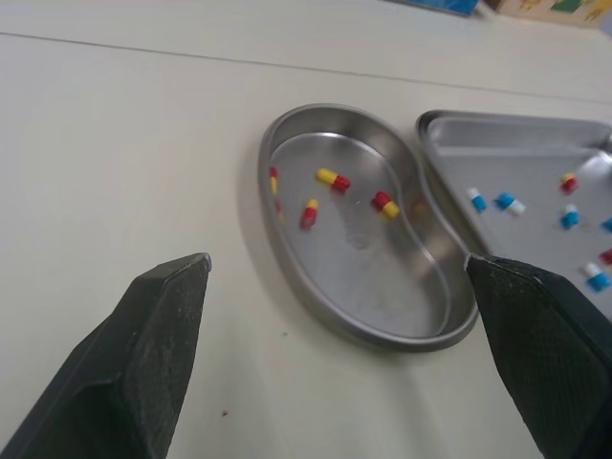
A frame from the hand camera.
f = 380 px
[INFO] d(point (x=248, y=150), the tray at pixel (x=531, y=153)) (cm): 28.2
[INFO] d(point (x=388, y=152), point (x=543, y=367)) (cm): 21.9
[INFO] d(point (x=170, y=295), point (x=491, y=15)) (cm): 70.3
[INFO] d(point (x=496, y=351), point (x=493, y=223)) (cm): 21.7
